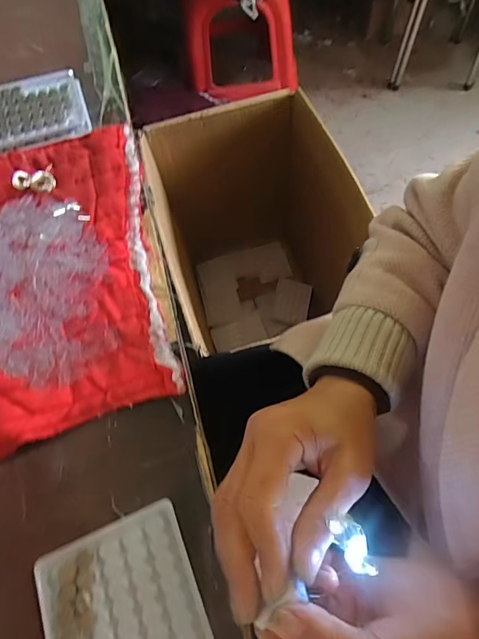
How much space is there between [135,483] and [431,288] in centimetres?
26.1

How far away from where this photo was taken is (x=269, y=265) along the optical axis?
3.555 feet

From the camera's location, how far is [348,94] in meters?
1.54

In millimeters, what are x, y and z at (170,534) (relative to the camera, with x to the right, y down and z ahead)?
(-46, 145, 299)

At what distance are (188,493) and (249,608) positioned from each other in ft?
0.34

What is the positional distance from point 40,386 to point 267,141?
677mm

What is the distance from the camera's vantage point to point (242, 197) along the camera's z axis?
928 mm

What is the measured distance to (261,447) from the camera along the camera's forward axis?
0.23 m

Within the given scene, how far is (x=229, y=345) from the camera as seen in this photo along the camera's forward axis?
3.549 feet

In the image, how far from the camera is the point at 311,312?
109.9 centimetres

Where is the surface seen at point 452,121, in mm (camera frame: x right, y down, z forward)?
(770, -716, 1430)

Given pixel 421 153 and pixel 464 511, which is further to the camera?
pixel 421 153

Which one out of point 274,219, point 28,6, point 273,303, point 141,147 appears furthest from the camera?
point 273,303

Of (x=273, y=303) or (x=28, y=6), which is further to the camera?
(x=273, y=303)

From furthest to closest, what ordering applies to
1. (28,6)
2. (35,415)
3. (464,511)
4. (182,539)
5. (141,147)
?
1. (141,147)
2. (28,6)
3. (35,415)
4. (182,539)
5. (464,511)

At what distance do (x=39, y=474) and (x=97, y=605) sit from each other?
9.9 centimetres

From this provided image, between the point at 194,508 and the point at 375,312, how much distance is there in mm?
191

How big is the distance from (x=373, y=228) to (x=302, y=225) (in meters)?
0.65

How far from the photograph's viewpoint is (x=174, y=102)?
1.35 m

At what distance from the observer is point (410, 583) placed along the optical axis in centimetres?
23.7

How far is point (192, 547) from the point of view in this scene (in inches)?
11.68

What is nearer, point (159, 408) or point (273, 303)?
point (159, 408)

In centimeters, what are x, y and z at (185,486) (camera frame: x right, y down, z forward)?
(-3.8, 11.8, 31.2)
